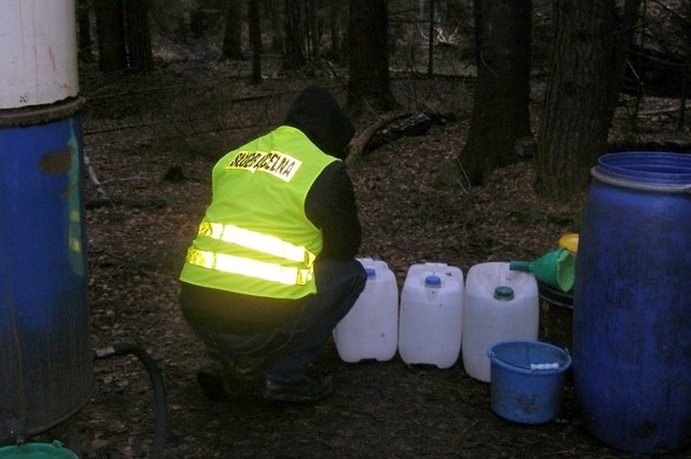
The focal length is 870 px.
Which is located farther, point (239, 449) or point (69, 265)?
point (239, 449)

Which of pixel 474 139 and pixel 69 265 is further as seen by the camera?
pixel 474 139

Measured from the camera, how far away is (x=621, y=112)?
41.7 ft

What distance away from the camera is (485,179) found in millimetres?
8229

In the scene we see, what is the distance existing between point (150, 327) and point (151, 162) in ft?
16.7

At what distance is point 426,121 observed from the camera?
428 inches

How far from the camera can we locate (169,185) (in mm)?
8936

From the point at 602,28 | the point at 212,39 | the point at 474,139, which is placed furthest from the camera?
the point at 212,39

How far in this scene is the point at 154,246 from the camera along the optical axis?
267 inches

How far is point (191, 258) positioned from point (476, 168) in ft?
15.7

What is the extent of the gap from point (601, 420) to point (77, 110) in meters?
2.56

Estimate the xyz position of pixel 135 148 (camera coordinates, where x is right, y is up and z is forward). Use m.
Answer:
(-2.65, 1.02, 10.88)

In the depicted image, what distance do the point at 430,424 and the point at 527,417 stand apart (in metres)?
0.45

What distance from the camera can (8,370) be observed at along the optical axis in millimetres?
3156

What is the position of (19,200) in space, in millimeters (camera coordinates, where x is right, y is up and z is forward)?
(-1143, 101, 3033)

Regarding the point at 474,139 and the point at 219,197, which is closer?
the point at 219,197

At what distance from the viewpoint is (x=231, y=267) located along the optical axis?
393 centimetres

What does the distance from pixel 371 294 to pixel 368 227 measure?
2.58 m

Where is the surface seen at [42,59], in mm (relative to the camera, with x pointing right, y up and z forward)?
(-1068, 601, 3040)

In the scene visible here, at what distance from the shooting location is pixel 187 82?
14.7 meters

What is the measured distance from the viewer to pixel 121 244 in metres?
6.80

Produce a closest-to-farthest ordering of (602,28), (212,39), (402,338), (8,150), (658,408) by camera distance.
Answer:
(8,150)
(658,408)
(402,338)
(602,28)
(212,39)

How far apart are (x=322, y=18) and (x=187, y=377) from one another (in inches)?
814
